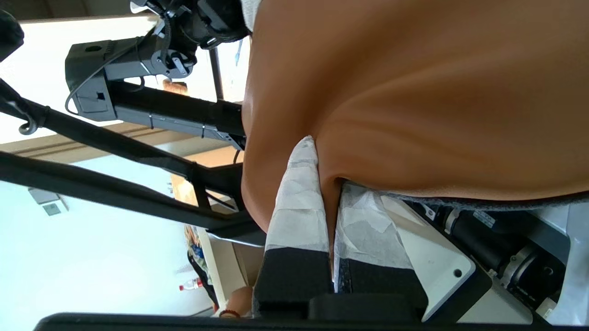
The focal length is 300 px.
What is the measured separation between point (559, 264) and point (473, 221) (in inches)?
5.30

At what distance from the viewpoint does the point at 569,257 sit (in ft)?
1.302

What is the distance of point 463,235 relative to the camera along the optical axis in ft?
1.823

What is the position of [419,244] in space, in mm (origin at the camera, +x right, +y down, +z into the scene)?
(225, 142, 538)

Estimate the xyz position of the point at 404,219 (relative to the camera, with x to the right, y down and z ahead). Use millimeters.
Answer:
(206, 100, 566)

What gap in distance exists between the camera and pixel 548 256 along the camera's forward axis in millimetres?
454

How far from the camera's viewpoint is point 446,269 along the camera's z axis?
1.627ft

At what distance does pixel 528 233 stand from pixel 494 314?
5.40 inches

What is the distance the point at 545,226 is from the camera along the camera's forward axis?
1.418 feet

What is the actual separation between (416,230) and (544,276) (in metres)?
0.192

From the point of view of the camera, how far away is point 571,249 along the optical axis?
391 millimetres

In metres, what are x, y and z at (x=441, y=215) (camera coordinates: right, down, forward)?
(0.293, 0.098, 0.594)

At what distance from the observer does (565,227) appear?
40.4cm

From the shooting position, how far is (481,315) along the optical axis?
44.5 cm

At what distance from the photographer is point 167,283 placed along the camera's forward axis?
205.4cm

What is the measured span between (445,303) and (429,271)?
5.5 centimetres
